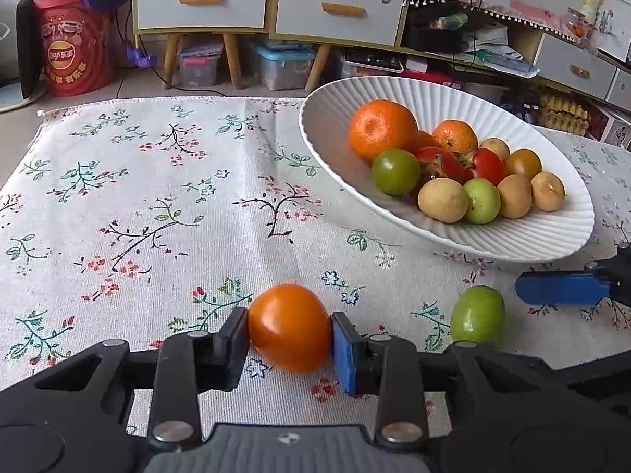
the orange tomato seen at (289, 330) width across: 1 inch
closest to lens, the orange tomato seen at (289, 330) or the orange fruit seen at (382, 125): the orange tomato
